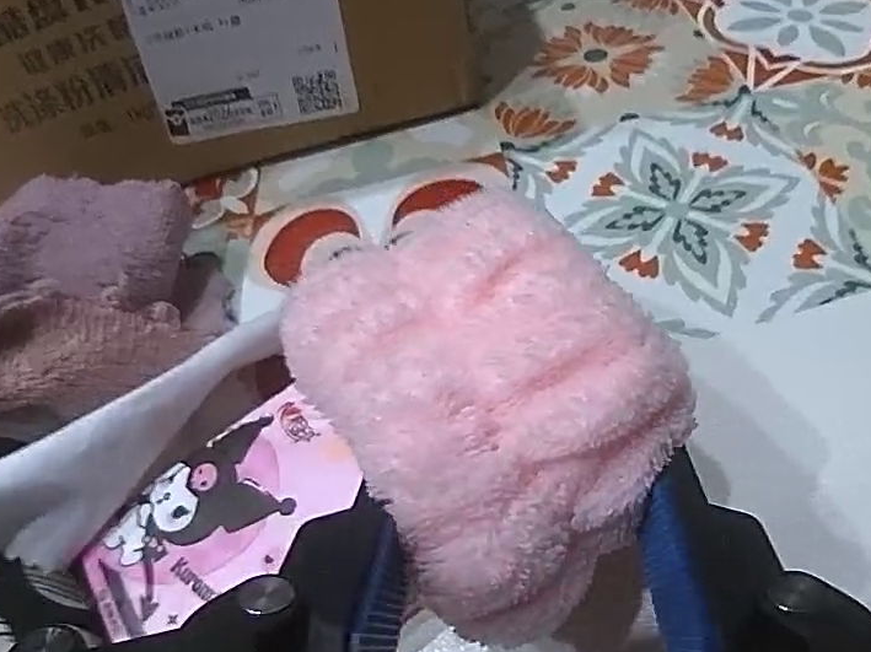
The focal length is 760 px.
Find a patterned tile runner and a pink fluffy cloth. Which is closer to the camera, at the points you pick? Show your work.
Patterned tile runner: at (777, 112), depth ≈ 24.9 cm
Pink fluffy cloth: at (511, 405), depth ≈ 10.6 cm
Compare the depths: 10.6 < 24.9
Closer to the camera: pink fluffy cloth
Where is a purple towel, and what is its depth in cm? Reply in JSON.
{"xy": [68, 240], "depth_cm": 19.3}
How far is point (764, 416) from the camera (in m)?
0.168
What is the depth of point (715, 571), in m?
0.084
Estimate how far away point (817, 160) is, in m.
0.228
